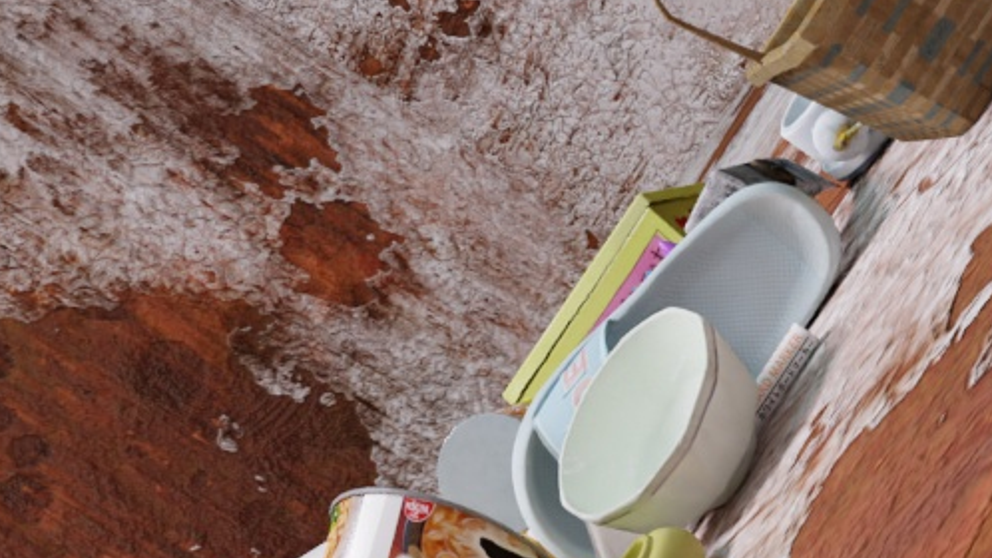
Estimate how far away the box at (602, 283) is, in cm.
150.6
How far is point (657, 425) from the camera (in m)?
0.88
